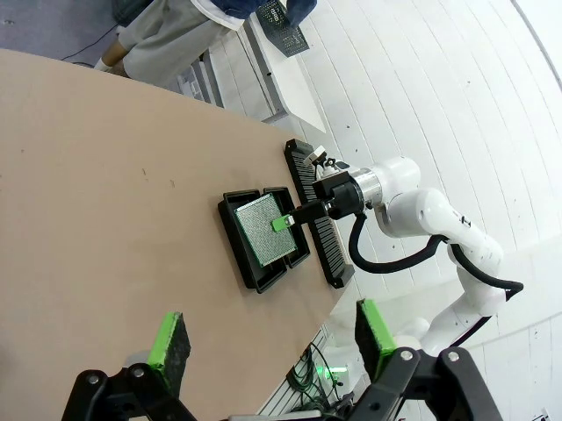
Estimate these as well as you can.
Is it the case that the speckled board at (264, 230) lies farther from the camera than the spot at (284, 16)? No.
what is distance of the spot at (92, 110) to the camera
I need it in meters. Reply in plain English. About 0.364 metres from the camera.
What's the distance from my viewpoint to the spot at (401, 186), in meters? Reply in plain English. It's 0.642 metres away.
